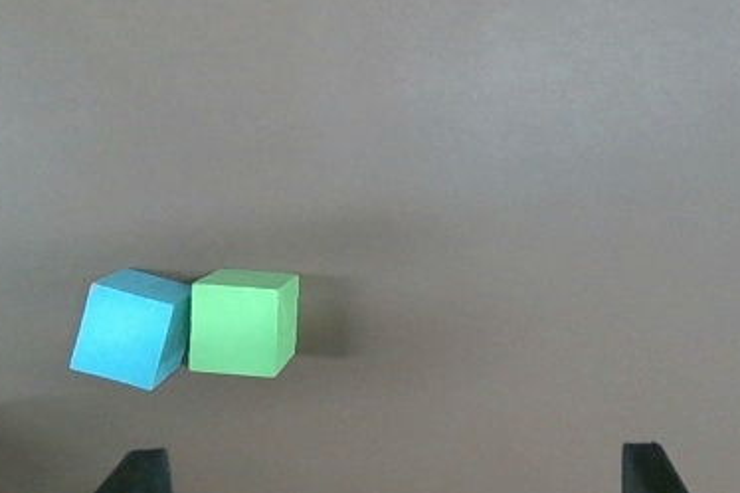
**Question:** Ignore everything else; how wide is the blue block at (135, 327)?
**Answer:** 7.0 centimeters

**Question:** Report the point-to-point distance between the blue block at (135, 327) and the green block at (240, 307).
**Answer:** 7.3 centimeters

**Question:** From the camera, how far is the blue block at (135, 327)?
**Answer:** 51.5 centimeters

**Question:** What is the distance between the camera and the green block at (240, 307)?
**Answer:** 51.3 centimeters

